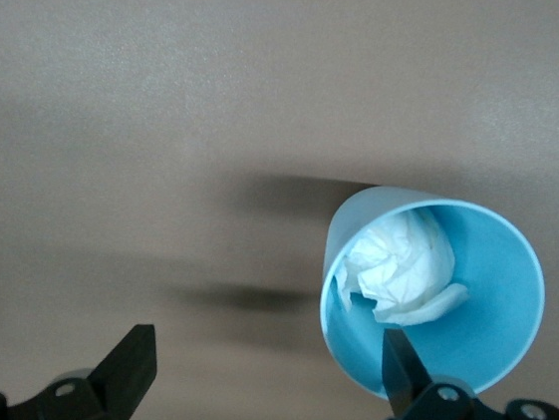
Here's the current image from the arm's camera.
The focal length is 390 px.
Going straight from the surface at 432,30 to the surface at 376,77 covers 3.6 cm.
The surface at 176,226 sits 21.0 cm from the camera.
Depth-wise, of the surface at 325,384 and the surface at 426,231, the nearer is the surface at 426,231.
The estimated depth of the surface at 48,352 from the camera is 22.7 cm.
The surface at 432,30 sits 18.8 cm from the camera.
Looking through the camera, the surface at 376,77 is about 19.3 cm away.
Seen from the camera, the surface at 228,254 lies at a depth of 21.3 cm.
